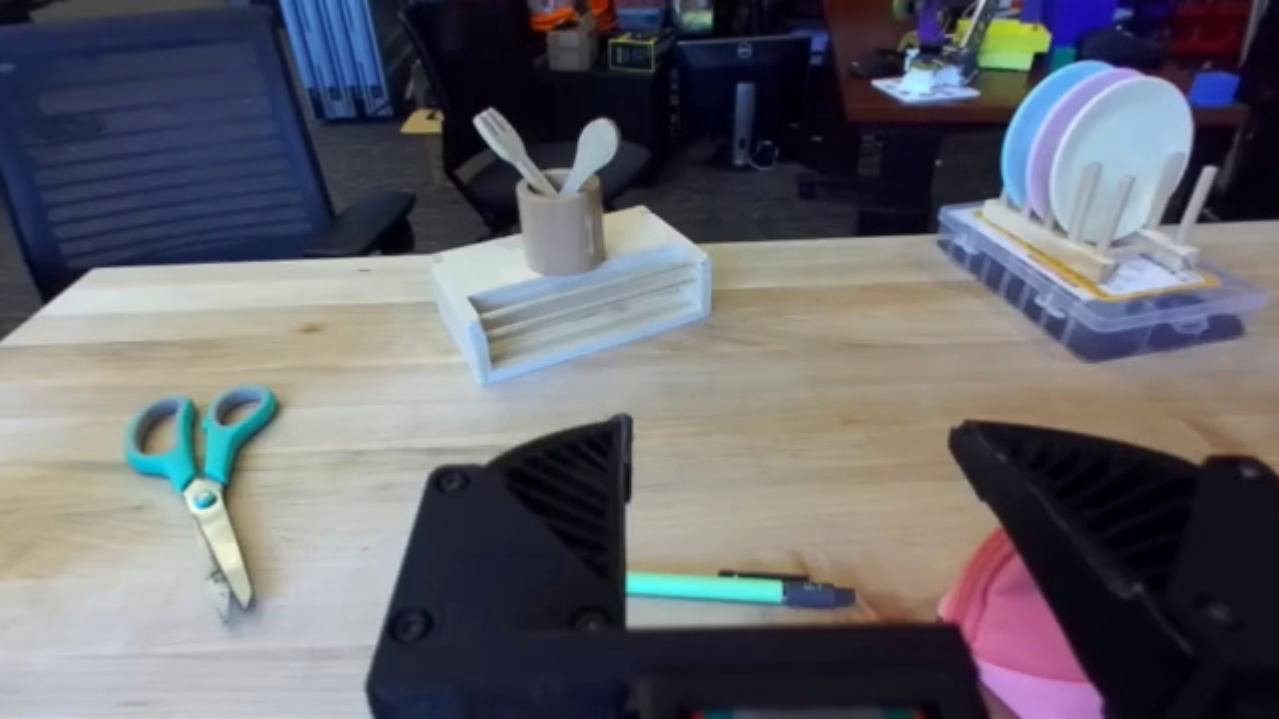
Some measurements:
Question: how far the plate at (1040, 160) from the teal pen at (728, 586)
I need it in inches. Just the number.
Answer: 15.5

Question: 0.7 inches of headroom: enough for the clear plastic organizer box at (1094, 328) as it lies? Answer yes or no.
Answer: No

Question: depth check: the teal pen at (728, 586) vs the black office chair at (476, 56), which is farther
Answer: black office chair

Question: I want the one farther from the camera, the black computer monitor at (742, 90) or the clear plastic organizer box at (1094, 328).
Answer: black computer monitor

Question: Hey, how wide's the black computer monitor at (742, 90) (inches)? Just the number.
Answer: 20.8

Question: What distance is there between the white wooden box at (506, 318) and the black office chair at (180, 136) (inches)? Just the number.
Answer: 38.7

